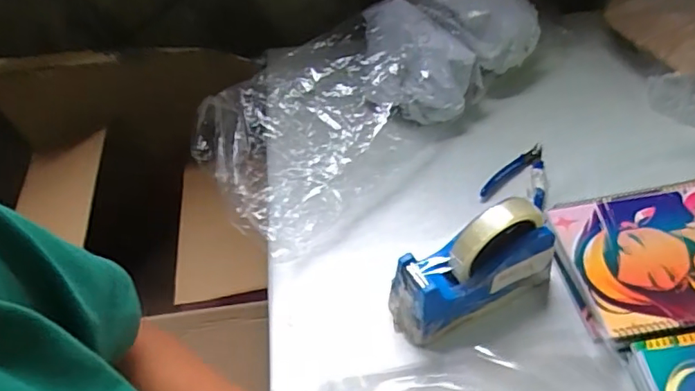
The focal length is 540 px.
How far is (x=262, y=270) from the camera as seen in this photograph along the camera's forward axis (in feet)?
2.455

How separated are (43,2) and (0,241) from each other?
78.6 centimetres

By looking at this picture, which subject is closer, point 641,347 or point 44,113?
point 641,347

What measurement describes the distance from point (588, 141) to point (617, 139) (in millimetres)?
35

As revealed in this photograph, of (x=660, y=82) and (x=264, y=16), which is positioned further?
(x=264, y=16)

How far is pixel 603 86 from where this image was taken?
754 mm

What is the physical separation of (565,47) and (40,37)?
0.855m

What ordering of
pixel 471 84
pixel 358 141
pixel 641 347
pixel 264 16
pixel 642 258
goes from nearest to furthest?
1. pixel 641 347
2. pixel 642 258
3. pixel 358 141
4. pixel 471 84
5. pixel 264 16

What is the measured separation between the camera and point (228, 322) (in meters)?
0.699

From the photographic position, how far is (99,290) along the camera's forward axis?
317 mm

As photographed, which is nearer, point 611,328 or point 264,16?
point 611,328

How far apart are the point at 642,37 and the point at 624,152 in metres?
0.189

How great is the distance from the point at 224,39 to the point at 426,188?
56.3 centimetres

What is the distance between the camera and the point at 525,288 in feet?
1.804

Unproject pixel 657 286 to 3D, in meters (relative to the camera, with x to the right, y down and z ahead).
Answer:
(0.294, 0.086, 0.511)

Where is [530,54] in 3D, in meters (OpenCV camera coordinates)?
(0.263, -0.203, 0.766)

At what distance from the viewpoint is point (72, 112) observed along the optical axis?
0.785 metres

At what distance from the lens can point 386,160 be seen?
26.02 inches

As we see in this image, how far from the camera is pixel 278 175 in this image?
61.3 cm

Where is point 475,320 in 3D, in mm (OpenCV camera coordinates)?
(127, 124, 538)

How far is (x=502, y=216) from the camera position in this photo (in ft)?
1.546

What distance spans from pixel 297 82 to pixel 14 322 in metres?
0.482

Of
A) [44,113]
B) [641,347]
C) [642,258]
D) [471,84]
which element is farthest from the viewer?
[44,113]
